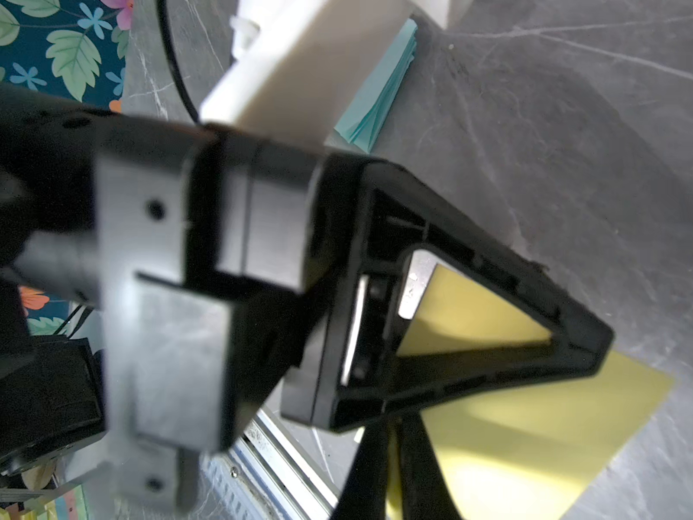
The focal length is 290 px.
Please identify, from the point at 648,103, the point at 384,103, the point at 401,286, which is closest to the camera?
the point at 401,286

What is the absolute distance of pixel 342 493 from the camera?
0.063 metres

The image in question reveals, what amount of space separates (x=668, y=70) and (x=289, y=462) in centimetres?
35.4

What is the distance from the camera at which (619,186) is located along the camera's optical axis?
4.74 inches

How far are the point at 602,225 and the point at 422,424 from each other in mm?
127

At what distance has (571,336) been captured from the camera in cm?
7.0

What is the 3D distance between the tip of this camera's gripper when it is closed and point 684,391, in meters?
0.140

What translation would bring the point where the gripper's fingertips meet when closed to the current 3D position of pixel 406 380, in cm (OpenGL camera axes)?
(0.3, 1.8, 1.6)

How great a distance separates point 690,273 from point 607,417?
0.088 m

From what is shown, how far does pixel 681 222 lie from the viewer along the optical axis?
0.356 feet

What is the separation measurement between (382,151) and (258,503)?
1.088ft

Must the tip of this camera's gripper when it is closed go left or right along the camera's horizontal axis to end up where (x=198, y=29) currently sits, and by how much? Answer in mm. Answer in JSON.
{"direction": "left", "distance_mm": 157}

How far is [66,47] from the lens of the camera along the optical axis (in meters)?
0.435

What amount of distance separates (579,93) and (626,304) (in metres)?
0.099

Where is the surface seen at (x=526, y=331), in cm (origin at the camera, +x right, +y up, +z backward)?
(5.1, -1.9, -7.6)

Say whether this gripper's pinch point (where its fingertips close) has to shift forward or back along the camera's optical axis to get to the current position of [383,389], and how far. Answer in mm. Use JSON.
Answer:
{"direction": "back", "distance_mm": 19}

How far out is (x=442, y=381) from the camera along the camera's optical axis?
0.249ft

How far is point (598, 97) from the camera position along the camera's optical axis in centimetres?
12.2

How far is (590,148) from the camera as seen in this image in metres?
0.126

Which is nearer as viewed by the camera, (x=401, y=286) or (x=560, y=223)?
(x=401, y=286)

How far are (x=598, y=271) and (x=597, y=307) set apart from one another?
0.017 m

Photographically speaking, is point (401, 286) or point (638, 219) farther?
point (638, 219)

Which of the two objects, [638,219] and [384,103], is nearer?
[638,219]

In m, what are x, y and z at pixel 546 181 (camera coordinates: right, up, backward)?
(0.104, 0.038, -0.138)

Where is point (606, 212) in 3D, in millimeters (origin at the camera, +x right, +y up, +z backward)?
(125, 21, -124)

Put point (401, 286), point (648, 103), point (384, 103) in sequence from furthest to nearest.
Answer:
point (384, 103) → point (648, 103) → point (401, 286)

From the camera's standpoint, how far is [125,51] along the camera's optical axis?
1.507 ft
